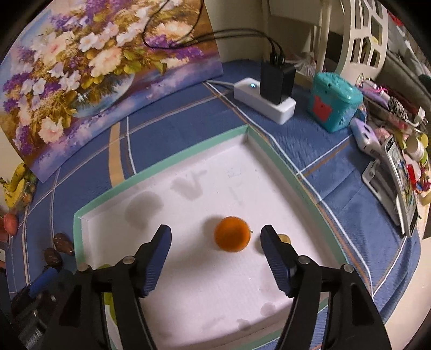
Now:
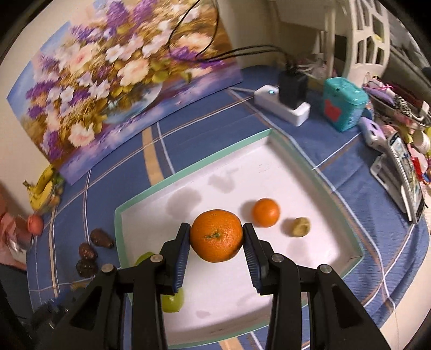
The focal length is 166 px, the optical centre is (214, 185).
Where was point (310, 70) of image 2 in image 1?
[299, 67]
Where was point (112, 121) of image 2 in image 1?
[81, 115]
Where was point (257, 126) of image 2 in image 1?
[232, 122]
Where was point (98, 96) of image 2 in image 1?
[68, 88]
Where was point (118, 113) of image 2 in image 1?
[87, 107]
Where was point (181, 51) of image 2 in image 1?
[157, 40]
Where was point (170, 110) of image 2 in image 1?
[141, 103]
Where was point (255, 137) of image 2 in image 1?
[228, 135]
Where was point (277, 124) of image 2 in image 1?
[257, 121]
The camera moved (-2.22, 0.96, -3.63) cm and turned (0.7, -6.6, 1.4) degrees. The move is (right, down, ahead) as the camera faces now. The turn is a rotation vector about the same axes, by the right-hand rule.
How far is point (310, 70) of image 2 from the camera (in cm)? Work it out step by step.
In image 1: (299, 67)
Lens distortion: too large to triangulate
Depth ≈ 33.8 cm
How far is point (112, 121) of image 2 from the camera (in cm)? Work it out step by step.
In image 1: (81, 115)
Lens distortion: too large to triangulate
Depth ≈ 32.7 cm
